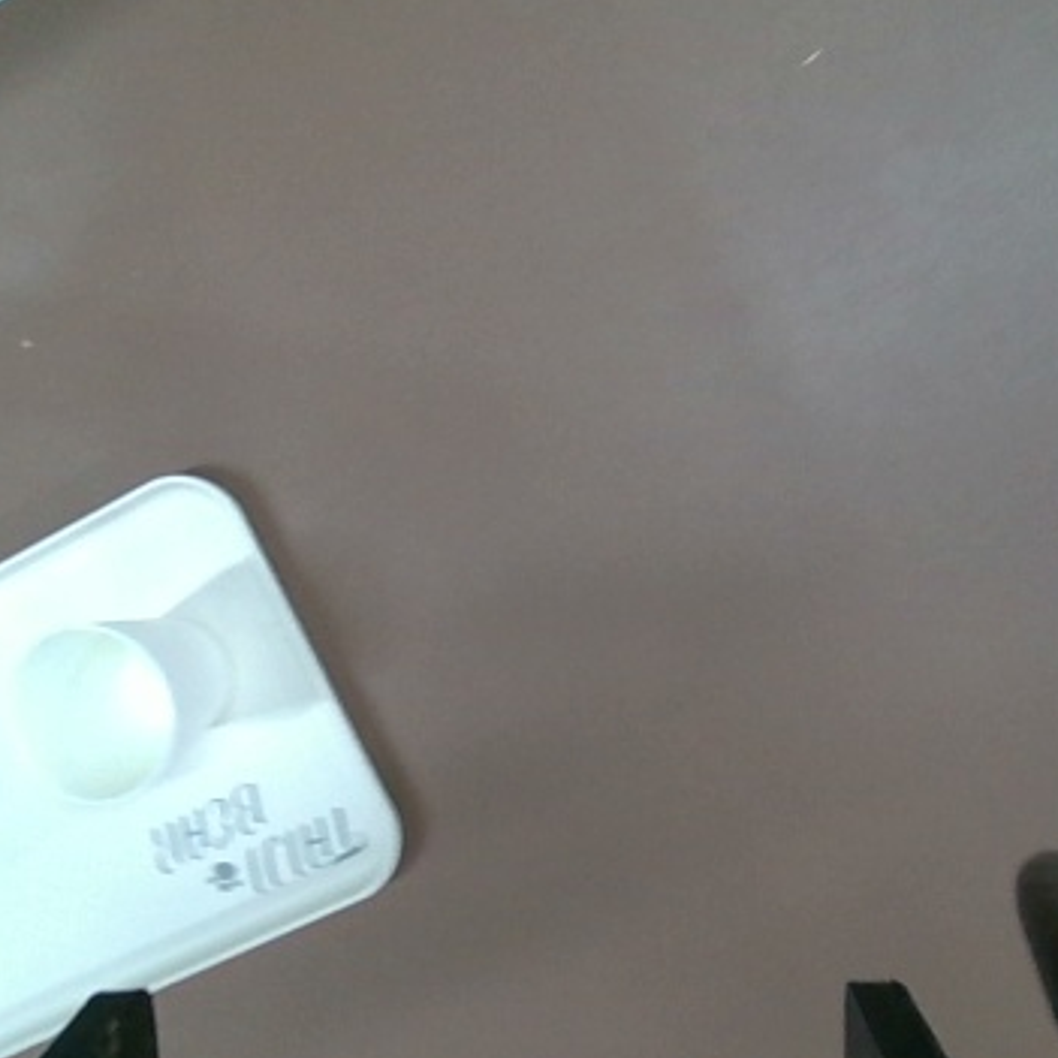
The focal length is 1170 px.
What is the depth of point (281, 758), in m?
0.56
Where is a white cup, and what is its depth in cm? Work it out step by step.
Location: (119, 700)
Opposite edges: (114, 623), (141, 787)
Size in the image = √((141 - 114)² + (787 - 623)²) = 166 px
Physical size ≈ 8.3 cm
Distance from the camera = focal length × physical size / size in the image = 1170 × 8.3 / 166 = 58.5 cm
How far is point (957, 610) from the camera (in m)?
0.51
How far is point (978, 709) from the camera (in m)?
0.52
